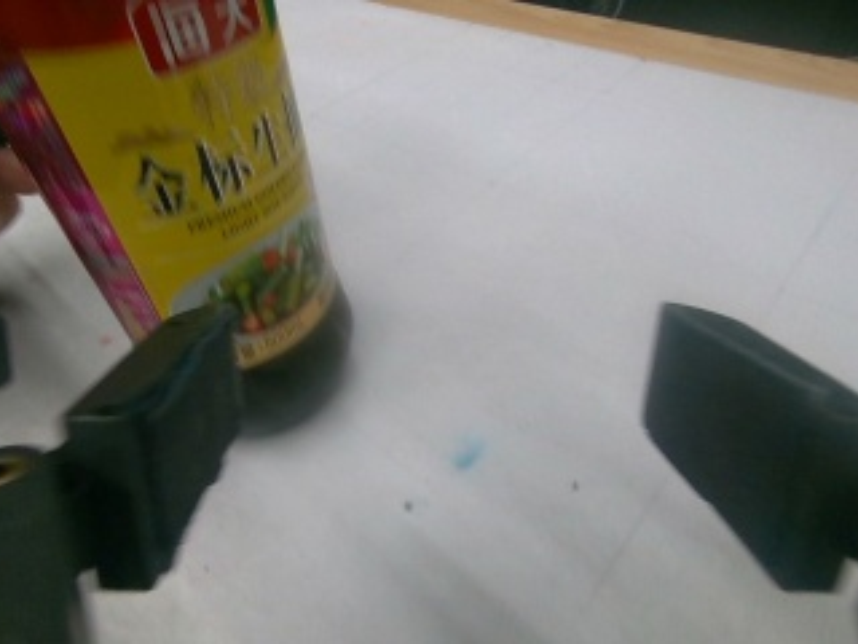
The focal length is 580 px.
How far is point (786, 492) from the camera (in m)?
0.068
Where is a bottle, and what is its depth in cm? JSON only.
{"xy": [135, 87], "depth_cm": 9.9}
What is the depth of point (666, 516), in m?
0.147
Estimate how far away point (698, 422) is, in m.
0.082
